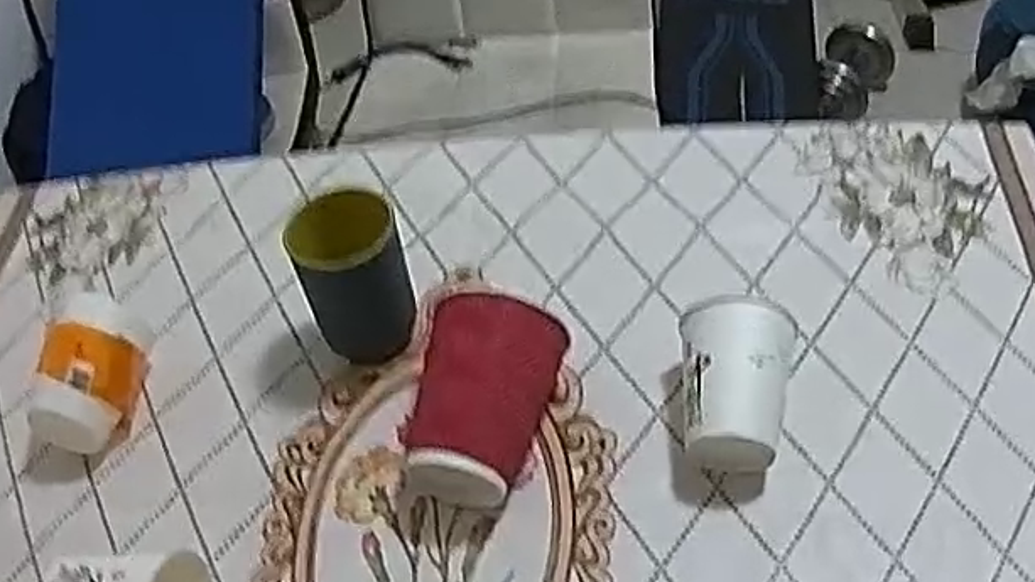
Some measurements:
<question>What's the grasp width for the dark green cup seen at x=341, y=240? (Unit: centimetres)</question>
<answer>About 6.3 centimetres, judging by the image.</answer>
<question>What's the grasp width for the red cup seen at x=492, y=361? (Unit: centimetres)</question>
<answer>About 7.1 centimetres, judging by the image.</answer>
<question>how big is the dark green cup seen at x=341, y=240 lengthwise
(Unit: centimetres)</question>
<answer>Somewhere around 11.4 centimetres.</answer>
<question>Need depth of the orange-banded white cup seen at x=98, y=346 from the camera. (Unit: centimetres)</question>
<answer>Roughly 60.9 centimetres.</answer>
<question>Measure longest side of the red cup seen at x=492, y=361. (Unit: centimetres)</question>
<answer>I make the red cup seen at x=492, y=361 about 12.2 centimetres.</answer>
